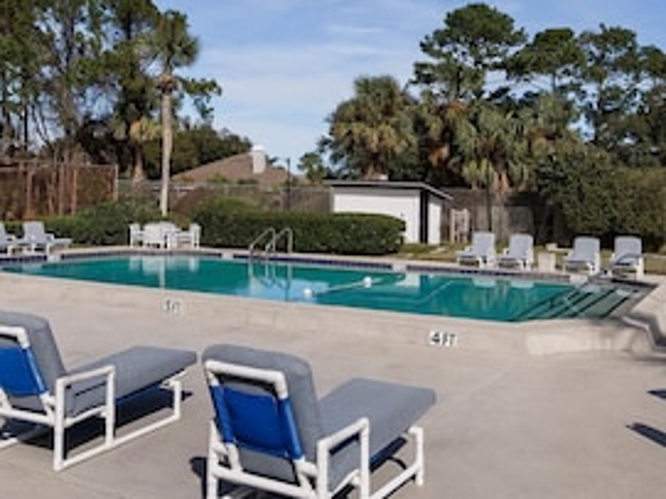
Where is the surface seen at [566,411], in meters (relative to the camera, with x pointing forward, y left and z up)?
(5.78, -1.68, -1.15)

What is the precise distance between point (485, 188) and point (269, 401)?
2209cm

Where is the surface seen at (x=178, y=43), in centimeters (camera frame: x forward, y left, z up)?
(2704, 559, 748)

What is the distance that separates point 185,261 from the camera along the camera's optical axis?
18308 millimetres

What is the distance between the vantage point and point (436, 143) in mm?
25851

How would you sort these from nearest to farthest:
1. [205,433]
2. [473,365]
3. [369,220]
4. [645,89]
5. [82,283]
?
[205,433] < [473,365] < [82,283] < [369,220] < [645,89]

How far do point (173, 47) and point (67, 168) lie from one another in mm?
6407

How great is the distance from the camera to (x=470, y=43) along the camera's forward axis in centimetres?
3259

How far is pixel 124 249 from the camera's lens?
19.2m

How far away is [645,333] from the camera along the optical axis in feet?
28.2

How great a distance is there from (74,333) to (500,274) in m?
8.82

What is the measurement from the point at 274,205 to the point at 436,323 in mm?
17022

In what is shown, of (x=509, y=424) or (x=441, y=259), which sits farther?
(x=441, y=259)

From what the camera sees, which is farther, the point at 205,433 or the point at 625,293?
the point at 625,293

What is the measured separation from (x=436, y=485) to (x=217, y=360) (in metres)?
1.54

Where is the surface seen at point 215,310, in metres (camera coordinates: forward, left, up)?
(9.62, 1.46, -0.73)

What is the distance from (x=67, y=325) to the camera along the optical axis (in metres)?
9.11

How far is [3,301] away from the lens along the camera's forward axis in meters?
11.1

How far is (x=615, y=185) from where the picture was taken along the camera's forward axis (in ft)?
69.6

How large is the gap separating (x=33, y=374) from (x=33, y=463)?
0.51 metres

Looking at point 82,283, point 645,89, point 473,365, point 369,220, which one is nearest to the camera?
point 473,365

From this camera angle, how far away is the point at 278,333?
8.87m

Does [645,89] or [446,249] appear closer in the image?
[446,249]
